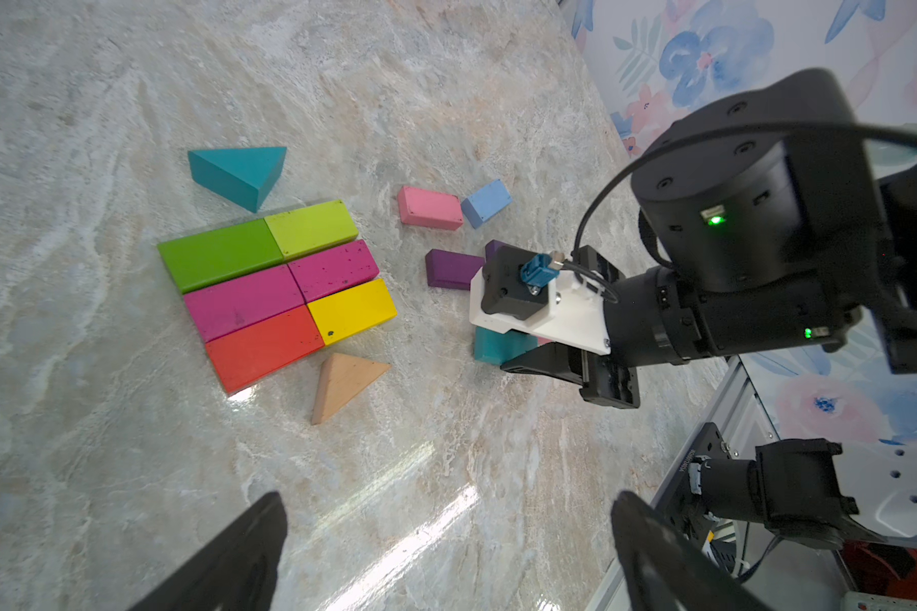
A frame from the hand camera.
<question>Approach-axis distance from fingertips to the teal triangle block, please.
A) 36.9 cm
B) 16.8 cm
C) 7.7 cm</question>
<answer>B</answer>
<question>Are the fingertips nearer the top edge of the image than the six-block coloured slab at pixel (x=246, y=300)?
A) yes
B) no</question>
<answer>B</answer>
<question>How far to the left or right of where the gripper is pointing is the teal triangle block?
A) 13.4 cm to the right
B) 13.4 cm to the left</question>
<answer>B</answer>
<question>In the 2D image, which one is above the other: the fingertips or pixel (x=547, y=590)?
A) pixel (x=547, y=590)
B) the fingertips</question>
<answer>B</answer>
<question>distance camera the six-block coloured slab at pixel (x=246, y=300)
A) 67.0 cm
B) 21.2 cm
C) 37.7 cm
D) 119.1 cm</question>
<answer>B</answer>
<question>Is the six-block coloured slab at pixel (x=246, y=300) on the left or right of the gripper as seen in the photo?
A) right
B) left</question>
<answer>B</answer>
